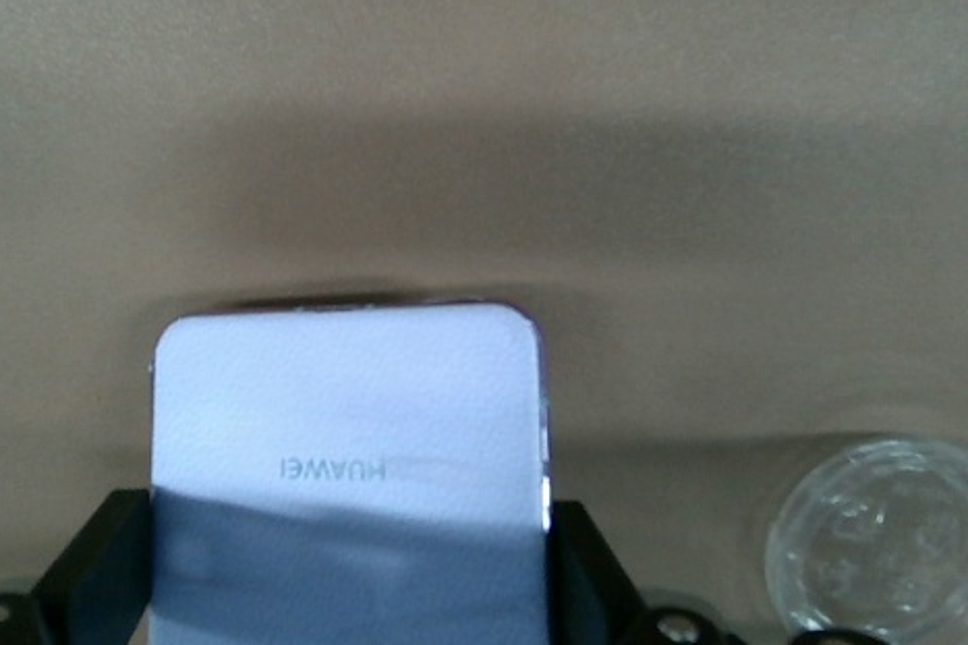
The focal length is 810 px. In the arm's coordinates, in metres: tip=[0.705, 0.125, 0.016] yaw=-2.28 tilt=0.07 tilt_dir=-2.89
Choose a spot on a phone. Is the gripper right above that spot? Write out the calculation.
Phone: pixel (351, 457)
Spot straight below the gripper: (356, 525)
Error right in the picture ≈ 0.000 m
Error up in the picture ≈ 0.023 m
Picture right, in the arm's axes = (cos(yaw), sin(yaw)) = (cos(-2.28), sin(-2.28)) = (-0.651, -0.759)
Picture up, in the arm's axes = (-sin(yaw), cos(yaw)) = (0.759, -0.651)
Move = error right · picture right + error up · picture up = 0.000 · (-0.651, -0.759) + 0.023 · (0.759, -0.651) = (0.017, -0.015) m
Target = tip + move = (0.705, 0.125) + (0.017, -0.015) = (0.722, 0.110) m
Distance to move = √(0.017² + (-0.015)²) = 0.023 m
Lined up (within 0.02 m)? 0.023 ≥ 0.02, so no
